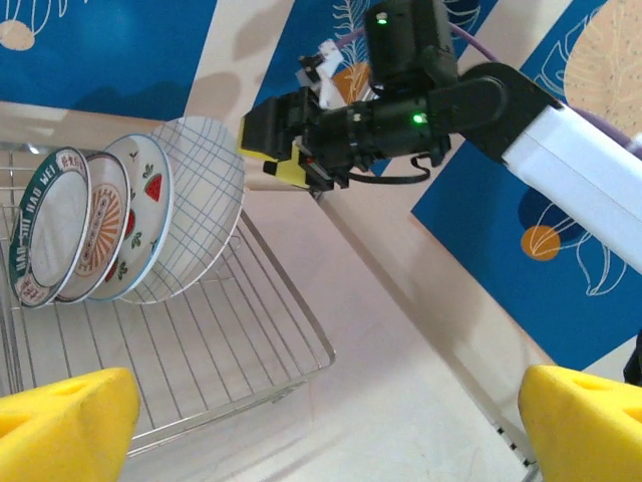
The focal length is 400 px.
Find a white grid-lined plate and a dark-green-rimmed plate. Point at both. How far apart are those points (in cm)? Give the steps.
White grid-lined plate: pixel (201, 200), depth ≈ 48.0 cm
Dark-green-rimmed plate: pixel (45, 226), depth ≈ 45.9 cm
Difference in the image plane ≈ 18.1 cm
Depth difference = 48.0 - 45.9 = 2.1 cm
Distance = √(difference in the image plane² + depth difference²) = √(18.1² + 2.1²) = 18.2 cm
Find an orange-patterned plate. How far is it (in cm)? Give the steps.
Pixel: (96, 226)
Opposite edges: (83, 300), (115, 158)
Span in the image = √((115 - 83)² + (300 - 158)²) = 146 px
Actual span ≈ 16.0 cm
Distance from the camera = focal length × actual span / span in the image = 400 × 16.0 / 146 = 43.8 cm
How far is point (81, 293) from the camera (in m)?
0.420
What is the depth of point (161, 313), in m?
0.510
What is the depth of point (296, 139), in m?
0.359
